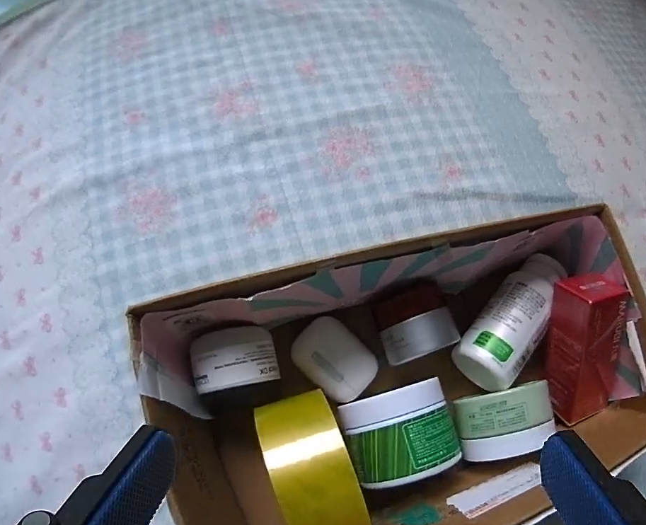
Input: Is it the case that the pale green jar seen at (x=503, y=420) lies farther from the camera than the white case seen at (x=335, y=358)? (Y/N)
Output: N
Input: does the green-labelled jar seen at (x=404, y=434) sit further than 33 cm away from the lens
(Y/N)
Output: N
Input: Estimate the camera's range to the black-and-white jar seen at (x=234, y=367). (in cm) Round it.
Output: 25 cm or so.
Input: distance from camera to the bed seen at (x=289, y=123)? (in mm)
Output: 365 mm, roughly.
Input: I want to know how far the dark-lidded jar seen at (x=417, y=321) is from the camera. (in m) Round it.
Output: Maybe 0.27 m.
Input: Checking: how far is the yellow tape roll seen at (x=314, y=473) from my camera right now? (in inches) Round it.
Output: The depth is 8 in.
